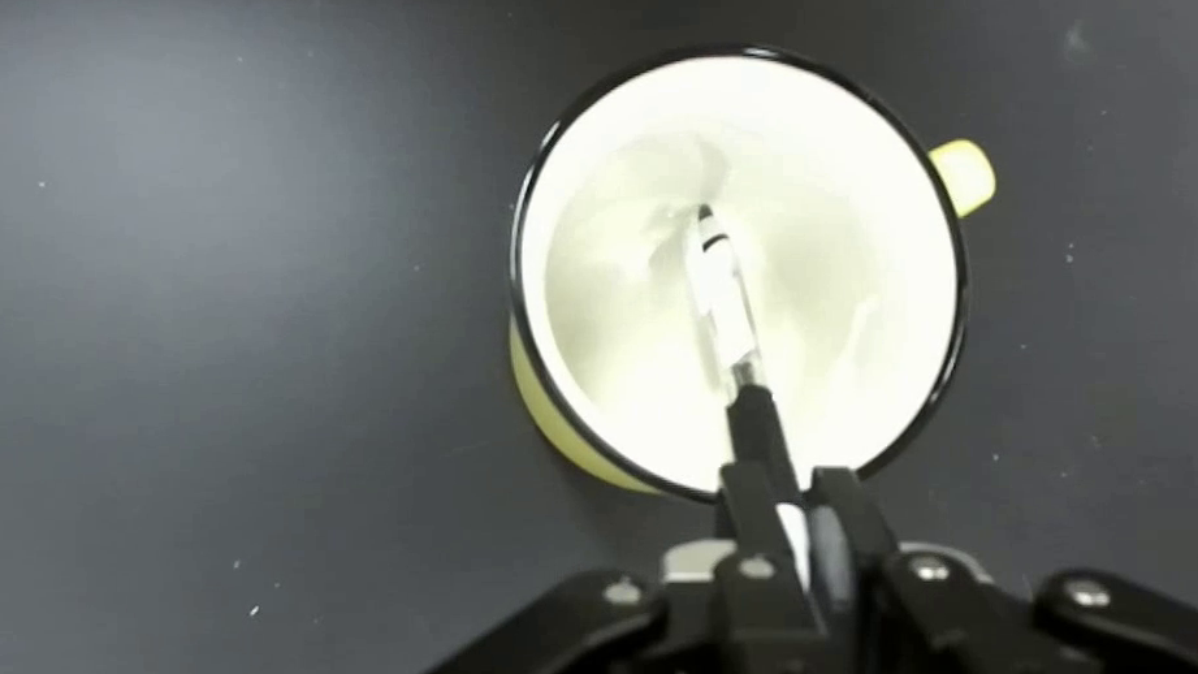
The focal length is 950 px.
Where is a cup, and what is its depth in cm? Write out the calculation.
Position in the image: (740, 130)
Edge pixels: (512, 228), (962, 325)
Span in pixels = √((962 − 512)² + (325 − 228)²) = 460 px
Real span ≈ 9.4 cm
Distance from the camera = focal length × real span / span in pixels = 950 × 9.4 / 460 = 19.4 cm
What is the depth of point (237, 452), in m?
0.254
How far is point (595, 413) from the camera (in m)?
0.185
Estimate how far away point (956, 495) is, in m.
0.290
